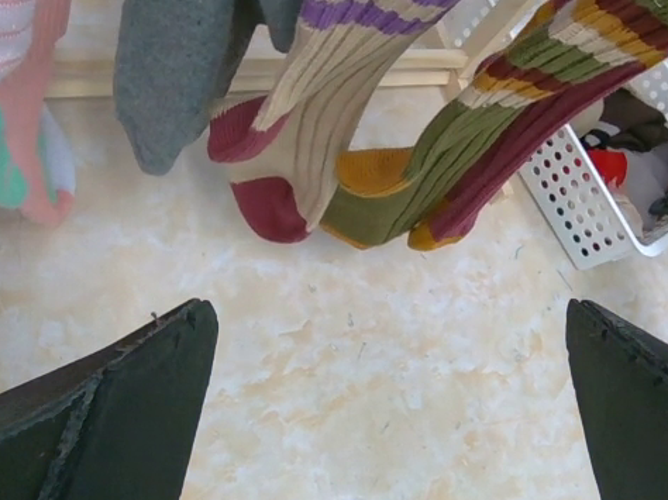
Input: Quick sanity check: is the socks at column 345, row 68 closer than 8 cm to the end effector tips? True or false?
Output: False.
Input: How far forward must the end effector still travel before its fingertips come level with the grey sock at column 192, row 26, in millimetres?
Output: 142 mm.
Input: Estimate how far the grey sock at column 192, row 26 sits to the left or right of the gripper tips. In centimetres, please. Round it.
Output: 8 cm to the left.
